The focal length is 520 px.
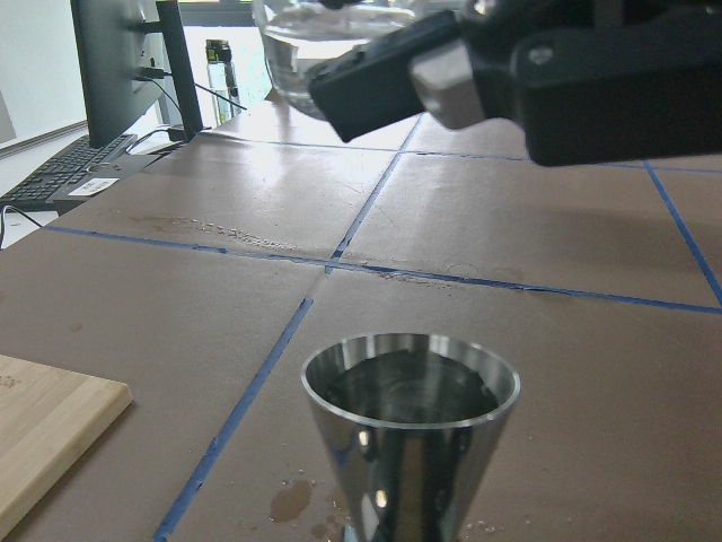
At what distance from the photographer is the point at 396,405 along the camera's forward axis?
162 mm

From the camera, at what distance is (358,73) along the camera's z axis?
141mm

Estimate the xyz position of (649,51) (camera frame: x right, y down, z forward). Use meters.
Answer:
(0.059, -0.046, 0.107)

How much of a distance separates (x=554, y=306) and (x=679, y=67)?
0.432 m

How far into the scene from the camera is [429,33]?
0.438ft

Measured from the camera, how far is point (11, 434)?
363mm

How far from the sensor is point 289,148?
946 mm

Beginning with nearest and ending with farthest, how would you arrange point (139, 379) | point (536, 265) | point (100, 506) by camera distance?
point (100, 506) < point (139, 379) < point (536, 265)

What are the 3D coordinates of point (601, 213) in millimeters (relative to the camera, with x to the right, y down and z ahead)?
(314, -79, 687)

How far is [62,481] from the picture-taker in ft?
1.147

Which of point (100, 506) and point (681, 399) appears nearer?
point (100, 506)

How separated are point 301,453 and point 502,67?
30.8cm

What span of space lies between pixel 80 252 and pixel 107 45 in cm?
42.0

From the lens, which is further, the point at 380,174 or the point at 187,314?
the point at 380,174

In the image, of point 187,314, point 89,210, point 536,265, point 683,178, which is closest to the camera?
point 187,314

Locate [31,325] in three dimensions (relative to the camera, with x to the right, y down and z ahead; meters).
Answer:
(-0.317, 0.050, 0.502)

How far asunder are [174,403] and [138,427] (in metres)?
0.031

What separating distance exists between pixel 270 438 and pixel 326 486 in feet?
0.193

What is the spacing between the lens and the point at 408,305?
51.9cm

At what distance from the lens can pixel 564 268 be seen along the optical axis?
57.2 cm

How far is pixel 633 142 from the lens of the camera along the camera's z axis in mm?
119

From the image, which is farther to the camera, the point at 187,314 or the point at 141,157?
the point at 141,157

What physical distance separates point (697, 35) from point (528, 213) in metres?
0.608
